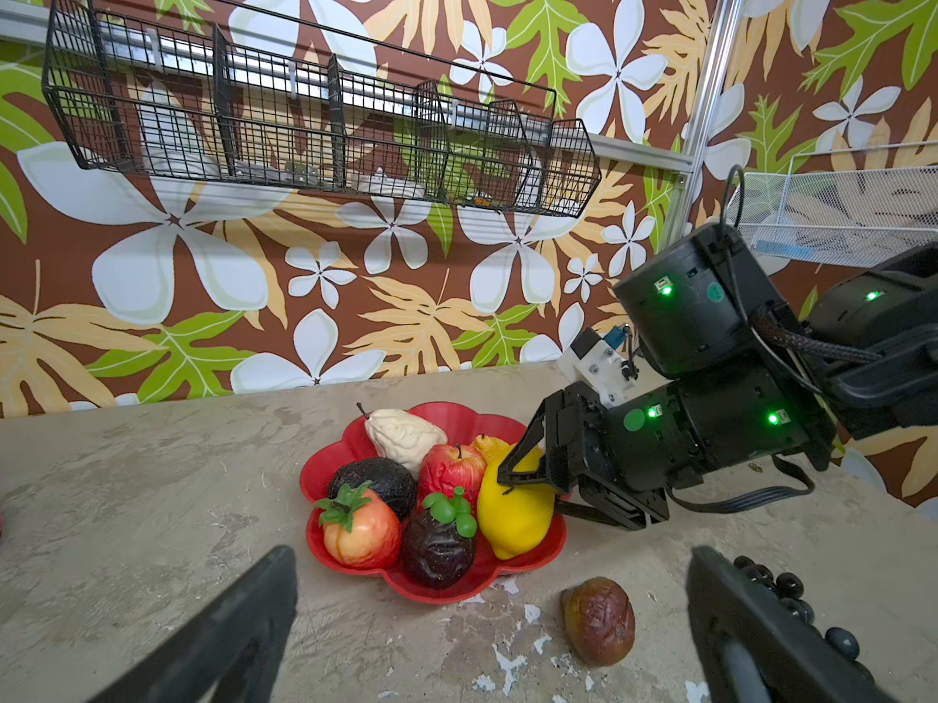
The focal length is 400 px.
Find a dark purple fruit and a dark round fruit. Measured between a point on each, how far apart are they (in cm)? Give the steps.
Dark purple fruit: pixel (437, 552), depth: about 30.4 cm
Dark round fruit: pixel (840, 635), depth: about 27.8 cm
Offset in the image plane: about 29.1 cm
Depth offset = 30.4 - 27.8 = 2.6 cm
Distance = sqrt(offset in the image plane^2 + depth offset^2) = sqrt(29.1^2 + 2.6^2) = 29.2 cm
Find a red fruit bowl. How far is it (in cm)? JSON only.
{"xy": [453, 416], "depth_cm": 49.2}
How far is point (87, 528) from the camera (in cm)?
34.3
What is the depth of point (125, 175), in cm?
46.3
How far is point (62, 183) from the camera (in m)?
0.443
